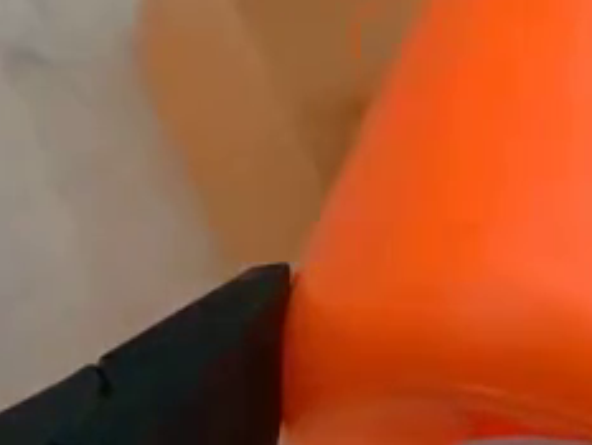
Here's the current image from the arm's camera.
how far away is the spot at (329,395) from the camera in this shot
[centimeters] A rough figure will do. 9 cm
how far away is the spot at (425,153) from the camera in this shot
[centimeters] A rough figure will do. 10 cm
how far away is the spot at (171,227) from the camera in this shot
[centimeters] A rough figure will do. 22 cm
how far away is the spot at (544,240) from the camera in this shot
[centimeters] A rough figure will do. 8 cm
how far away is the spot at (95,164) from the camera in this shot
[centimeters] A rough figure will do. 22 cm
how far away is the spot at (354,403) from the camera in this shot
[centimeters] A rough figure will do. 9 cm
